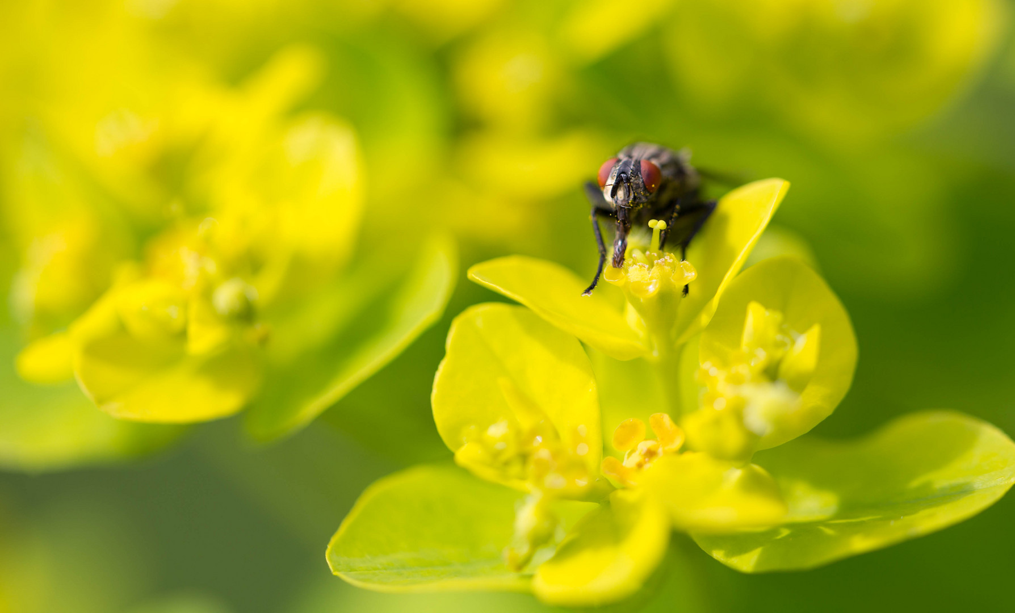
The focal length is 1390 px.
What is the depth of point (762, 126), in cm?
7.1
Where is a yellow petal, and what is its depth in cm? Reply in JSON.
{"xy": [562, 302], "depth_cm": 4.9}
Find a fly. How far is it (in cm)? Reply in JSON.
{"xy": [646, 198], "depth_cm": 5.2}
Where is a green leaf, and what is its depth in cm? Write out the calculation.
Position in the image: (354, 353)
Edge pixels: (248, 428), (456, 256)
Span in the image = √((456 - 248)² + (428 - 256)²) = 270 px
Real span ≈ 1.1 cm
Depth = focal length · real span / span in the image = 1390 · 1.1 / 270 = 5.7 cm
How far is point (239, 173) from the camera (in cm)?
6.0
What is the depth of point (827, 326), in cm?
4.7
